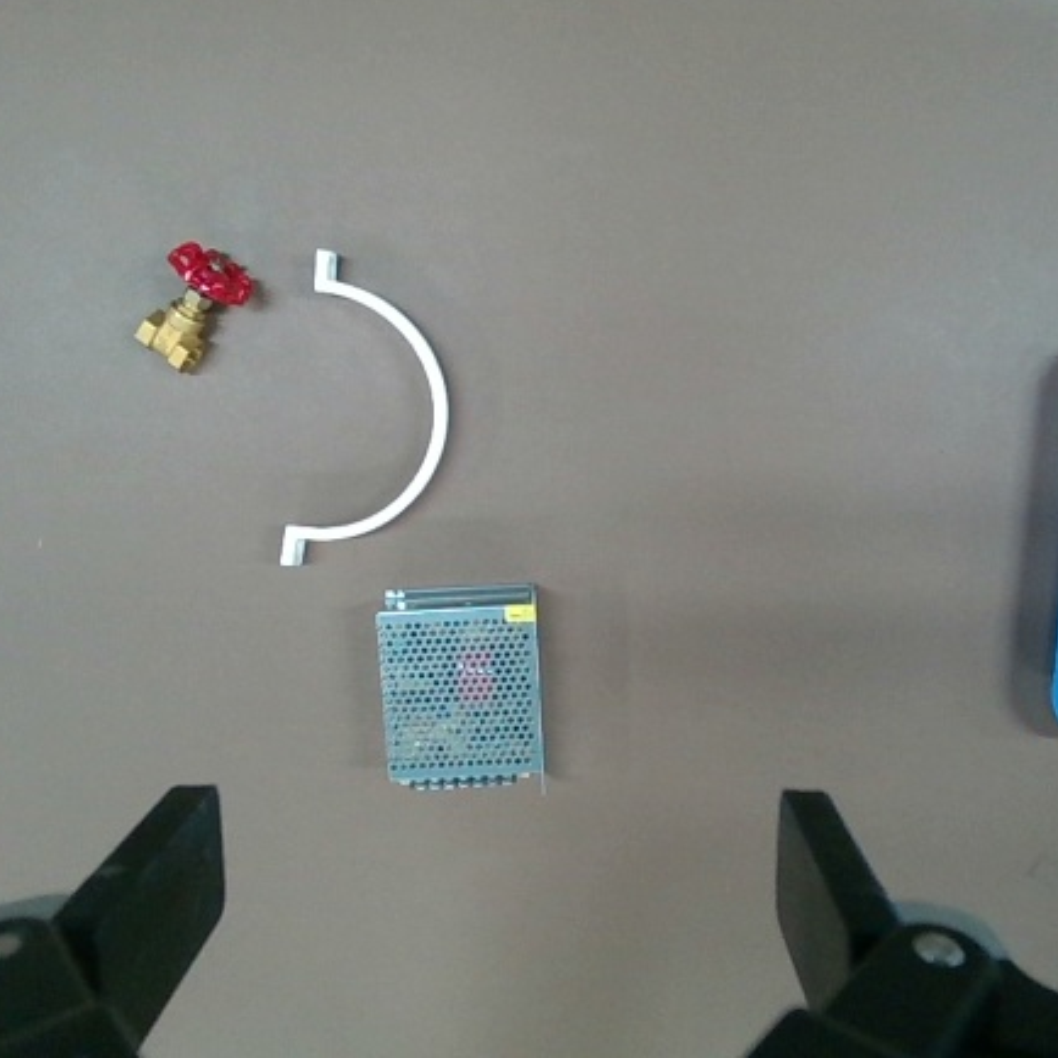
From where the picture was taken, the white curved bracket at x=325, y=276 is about 22.8 in away.
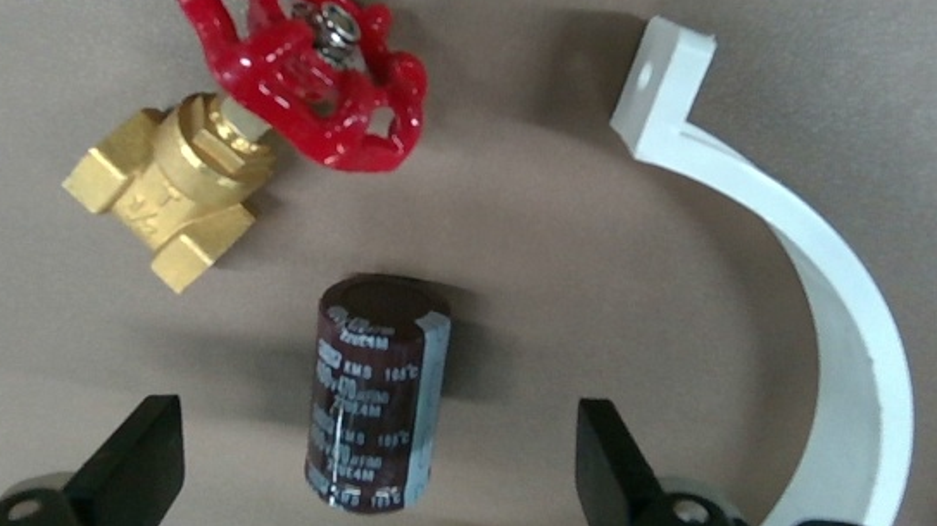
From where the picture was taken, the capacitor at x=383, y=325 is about 5.5 in away.
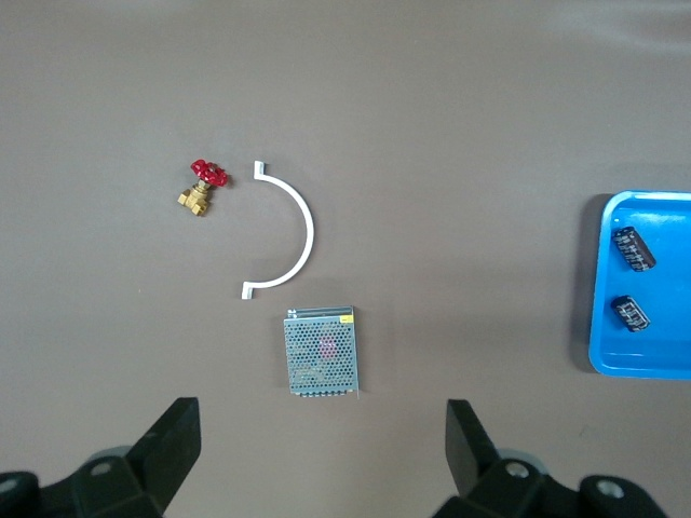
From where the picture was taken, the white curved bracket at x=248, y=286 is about 23.6 in away.
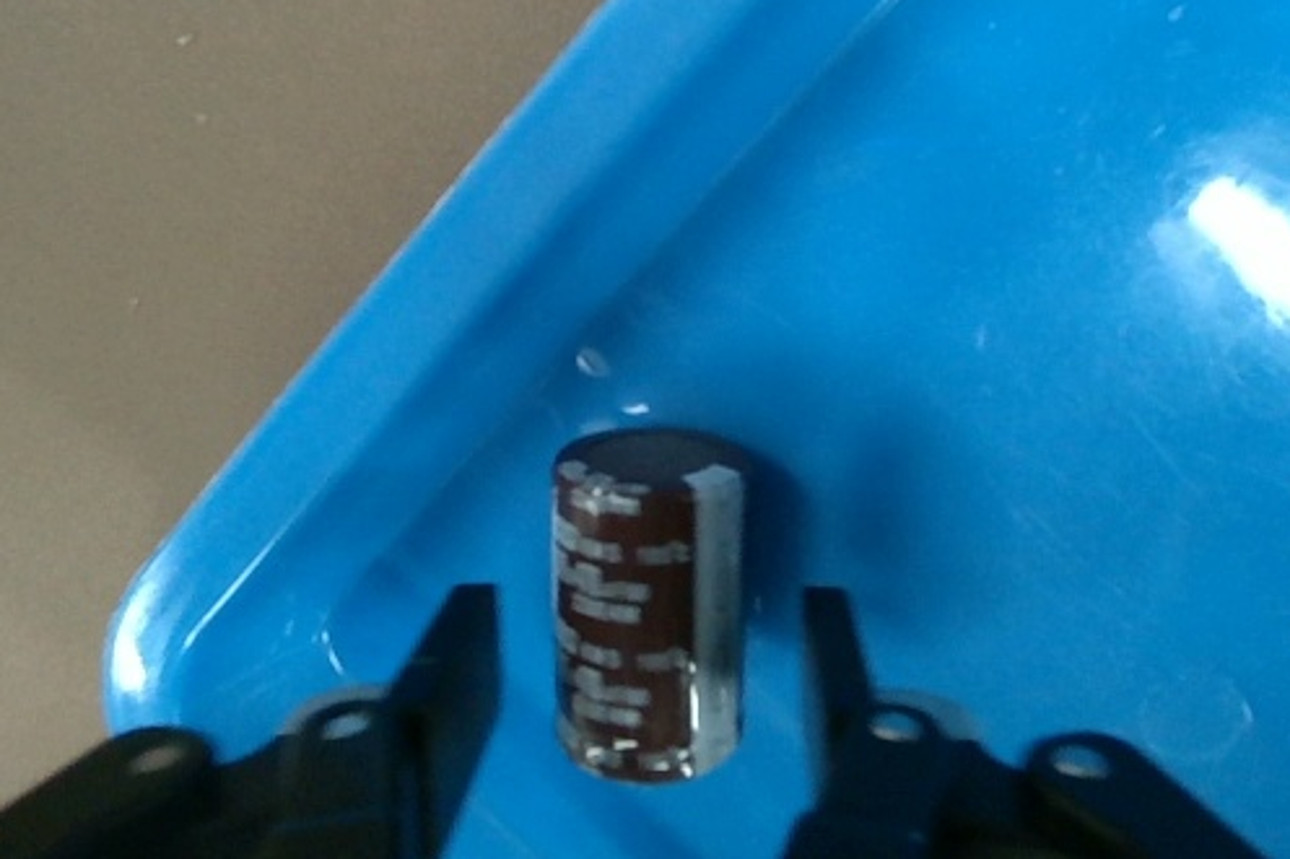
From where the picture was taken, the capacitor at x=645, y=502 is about 5.4 in away.
